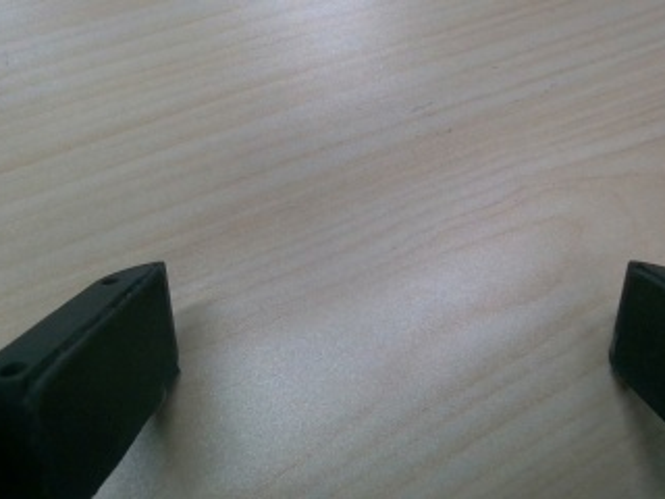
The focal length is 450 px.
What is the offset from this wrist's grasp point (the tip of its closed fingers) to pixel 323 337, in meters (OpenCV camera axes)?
(-0.016, 0.016, 0.008)

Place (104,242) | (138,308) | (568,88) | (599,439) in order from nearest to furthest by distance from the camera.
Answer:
(138,308), (599,439), (104,242), (568,88)

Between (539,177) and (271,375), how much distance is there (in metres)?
0.102

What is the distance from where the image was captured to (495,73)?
0.160m

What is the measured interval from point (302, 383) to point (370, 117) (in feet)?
0.291

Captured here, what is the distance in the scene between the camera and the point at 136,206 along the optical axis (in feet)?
0.451

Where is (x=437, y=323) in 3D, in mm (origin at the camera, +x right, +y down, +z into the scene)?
(29, 20, 122)

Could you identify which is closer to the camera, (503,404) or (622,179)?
(503,404)

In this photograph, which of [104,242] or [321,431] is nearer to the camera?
[321,431]

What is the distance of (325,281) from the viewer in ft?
0.418

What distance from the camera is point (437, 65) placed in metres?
0.162

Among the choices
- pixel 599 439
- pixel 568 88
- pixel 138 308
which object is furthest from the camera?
pixel 568 88

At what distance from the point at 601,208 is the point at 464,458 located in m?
0.087

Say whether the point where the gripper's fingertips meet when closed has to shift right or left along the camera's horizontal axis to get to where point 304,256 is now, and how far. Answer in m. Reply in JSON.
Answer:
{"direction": "left", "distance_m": 0.021}

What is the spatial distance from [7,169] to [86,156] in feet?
0.079

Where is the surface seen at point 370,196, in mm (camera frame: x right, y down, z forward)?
(12, -16, 139)

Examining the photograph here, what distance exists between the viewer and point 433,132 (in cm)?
14.9

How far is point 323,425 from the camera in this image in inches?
4.41

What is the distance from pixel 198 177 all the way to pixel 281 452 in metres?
0.084

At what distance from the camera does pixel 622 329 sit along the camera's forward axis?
0.300 ft

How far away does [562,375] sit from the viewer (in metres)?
0.116

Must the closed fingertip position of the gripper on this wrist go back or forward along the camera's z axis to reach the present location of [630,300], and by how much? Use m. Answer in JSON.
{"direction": "back", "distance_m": 0.025}

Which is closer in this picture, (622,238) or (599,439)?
(599,439)

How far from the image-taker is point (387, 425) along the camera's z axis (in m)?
0.112

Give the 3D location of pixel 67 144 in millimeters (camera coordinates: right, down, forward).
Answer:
(-85, -34, 147)

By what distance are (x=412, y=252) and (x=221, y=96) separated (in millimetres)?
85

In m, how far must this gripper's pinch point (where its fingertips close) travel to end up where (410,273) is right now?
0.018
